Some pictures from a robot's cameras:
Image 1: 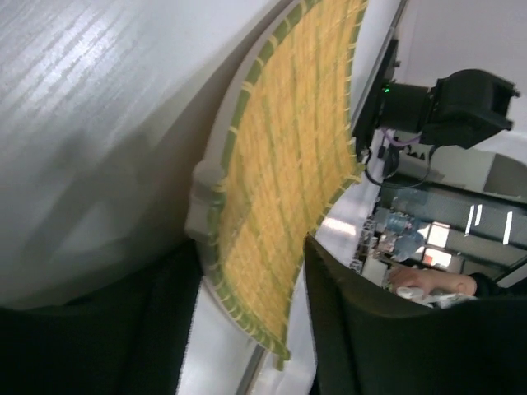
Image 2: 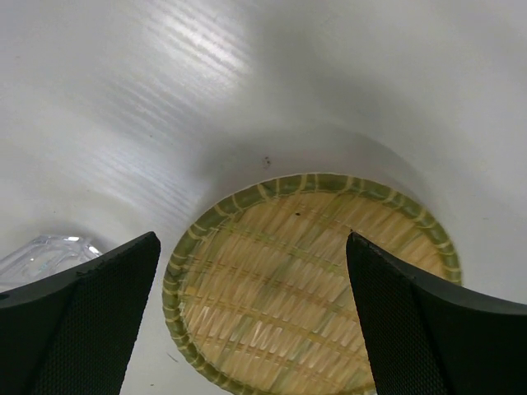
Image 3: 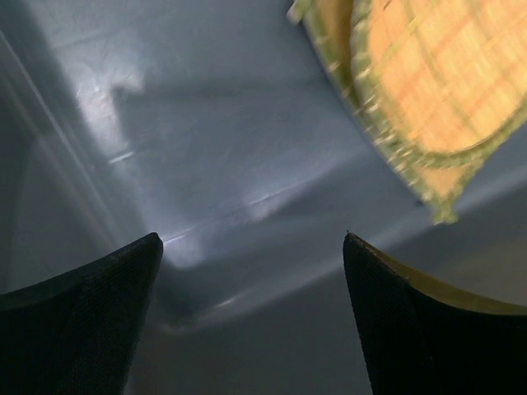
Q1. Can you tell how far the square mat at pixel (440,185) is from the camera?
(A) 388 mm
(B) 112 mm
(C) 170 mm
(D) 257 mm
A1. D

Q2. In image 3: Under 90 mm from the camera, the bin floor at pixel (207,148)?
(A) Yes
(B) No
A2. B

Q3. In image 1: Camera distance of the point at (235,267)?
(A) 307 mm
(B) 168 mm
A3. B

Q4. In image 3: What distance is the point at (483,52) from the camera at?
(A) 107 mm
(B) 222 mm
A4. B

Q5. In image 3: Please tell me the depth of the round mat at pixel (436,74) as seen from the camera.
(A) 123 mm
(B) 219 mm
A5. B

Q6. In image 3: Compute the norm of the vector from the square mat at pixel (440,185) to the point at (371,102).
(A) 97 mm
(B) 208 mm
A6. A

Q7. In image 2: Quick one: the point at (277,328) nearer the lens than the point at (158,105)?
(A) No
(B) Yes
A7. A

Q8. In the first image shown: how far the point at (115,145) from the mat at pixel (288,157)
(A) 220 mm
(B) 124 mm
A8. B

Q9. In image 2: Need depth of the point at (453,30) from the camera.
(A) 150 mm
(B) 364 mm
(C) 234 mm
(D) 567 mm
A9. A

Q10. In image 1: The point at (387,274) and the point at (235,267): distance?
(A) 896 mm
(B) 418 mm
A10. A

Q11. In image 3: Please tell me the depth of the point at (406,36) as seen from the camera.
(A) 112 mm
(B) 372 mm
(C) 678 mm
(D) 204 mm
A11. D

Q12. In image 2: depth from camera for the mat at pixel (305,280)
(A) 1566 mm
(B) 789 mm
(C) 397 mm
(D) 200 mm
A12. D

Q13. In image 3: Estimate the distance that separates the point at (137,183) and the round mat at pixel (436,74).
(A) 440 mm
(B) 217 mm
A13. B

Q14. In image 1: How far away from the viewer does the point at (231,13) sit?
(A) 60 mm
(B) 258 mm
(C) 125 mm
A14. C

